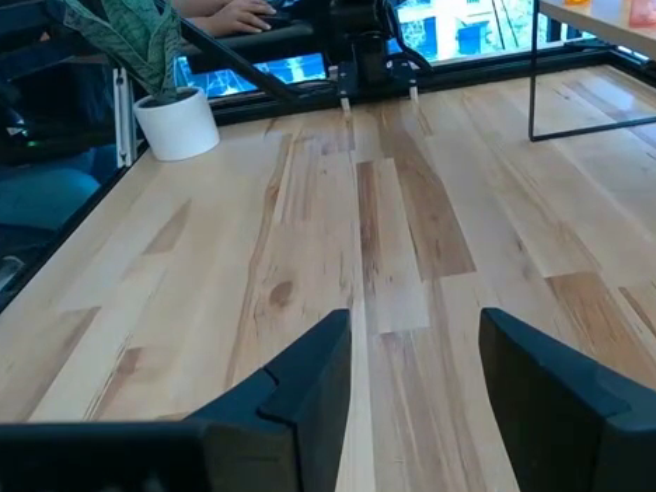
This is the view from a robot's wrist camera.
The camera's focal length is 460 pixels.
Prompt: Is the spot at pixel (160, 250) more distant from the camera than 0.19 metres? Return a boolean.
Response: true

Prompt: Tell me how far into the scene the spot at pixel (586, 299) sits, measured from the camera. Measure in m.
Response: roughly 0.288 metres

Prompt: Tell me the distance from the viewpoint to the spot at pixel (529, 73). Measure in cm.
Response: roughly 67.9 centimetres

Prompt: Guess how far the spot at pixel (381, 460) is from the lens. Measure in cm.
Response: roughly 23.2 centimetres

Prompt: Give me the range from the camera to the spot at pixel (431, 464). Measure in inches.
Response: roughly 8.8 inches

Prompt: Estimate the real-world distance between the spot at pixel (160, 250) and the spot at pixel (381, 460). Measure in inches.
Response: roughly 12.2 inches

